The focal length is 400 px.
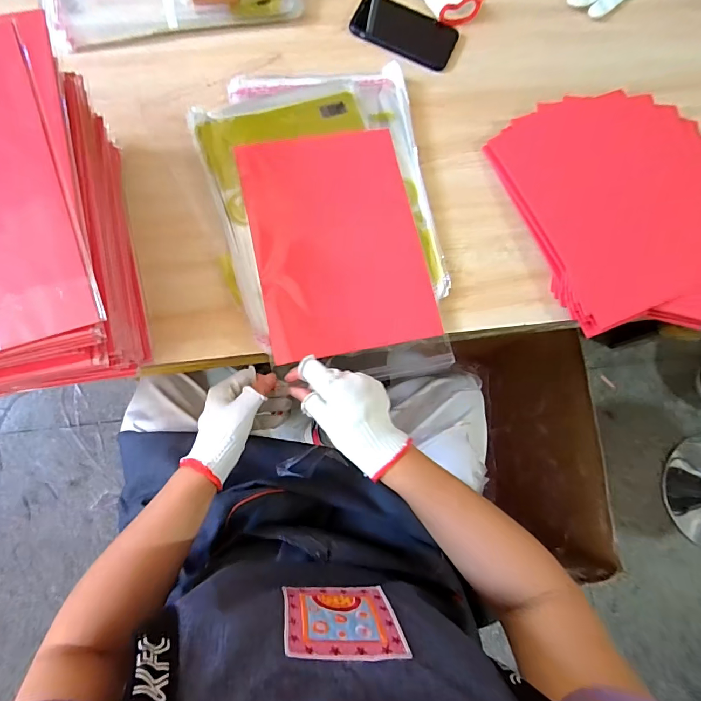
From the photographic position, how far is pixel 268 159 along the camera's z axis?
21.04 inches

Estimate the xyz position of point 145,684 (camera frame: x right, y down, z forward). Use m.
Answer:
(-0.109, 0.177, 0.189)

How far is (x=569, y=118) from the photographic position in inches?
24.36

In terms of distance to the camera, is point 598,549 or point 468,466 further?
point 598,549

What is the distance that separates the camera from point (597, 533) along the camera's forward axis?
87.9cm

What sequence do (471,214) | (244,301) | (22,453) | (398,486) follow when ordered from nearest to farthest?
(398,486), (244,301), (471,214), (22,453)

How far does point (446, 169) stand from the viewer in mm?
579

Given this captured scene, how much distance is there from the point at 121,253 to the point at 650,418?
5.131ft

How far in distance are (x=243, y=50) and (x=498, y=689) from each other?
0.736 metres

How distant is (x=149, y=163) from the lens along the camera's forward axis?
0.501m

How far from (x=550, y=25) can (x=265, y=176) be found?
508mm

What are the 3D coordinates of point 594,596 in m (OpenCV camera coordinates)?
(0.752, 0.779, 1.290)

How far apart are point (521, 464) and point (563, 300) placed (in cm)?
68.4

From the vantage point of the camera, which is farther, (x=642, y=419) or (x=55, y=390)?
(x=642, y=419)

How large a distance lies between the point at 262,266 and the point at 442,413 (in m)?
0.341

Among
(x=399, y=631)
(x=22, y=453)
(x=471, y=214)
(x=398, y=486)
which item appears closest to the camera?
(x=399, y=631)

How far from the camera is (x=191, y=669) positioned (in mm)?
209

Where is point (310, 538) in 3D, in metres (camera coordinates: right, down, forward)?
(-0.047, 0.209, 0.422)

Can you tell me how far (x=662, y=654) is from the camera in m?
1.261

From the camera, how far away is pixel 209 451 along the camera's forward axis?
0.389 metres

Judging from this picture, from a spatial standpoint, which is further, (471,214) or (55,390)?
(55,390)

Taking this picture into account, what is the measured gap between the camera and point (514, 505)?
1105mm

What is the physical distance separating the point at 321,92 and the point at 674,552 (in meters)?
1.650
